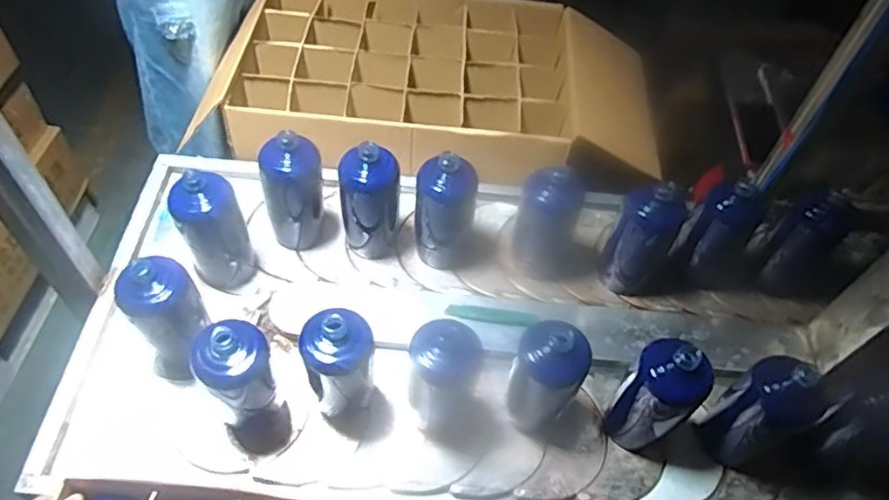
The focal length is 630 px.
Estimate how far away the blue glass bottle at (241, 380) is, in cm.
71.0
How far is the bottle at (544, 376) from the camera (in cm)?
73.4
